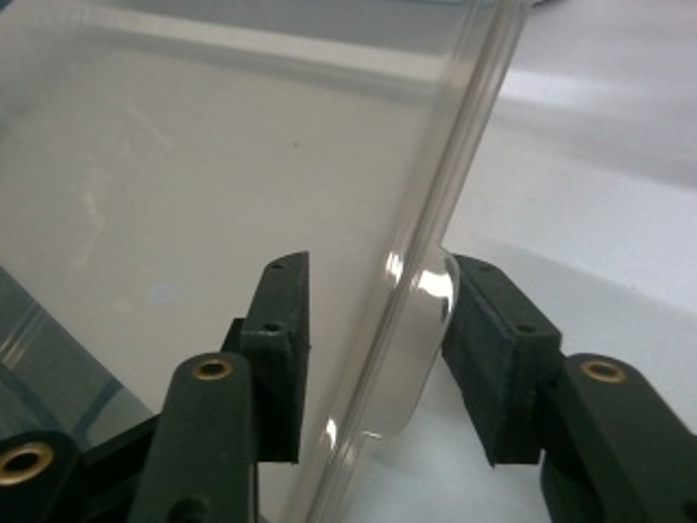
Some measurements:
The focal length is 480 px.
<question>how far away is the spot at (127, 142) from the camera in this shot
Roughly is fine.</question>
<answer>9 in</answer>
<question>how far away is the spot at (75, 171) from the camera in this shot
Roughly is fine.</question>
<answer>9 in</answer>
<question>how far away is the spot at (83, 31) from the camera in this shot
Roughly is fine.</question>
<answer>11 in</answer>
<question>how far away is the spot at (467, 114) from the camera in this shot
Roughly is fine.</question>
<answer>6 in</answer>
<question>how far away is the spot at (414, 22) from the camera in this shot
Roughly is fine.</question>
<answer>7 in</answer>
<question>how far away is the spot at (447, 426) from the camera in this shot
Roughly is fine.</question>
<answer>5 in</answer>
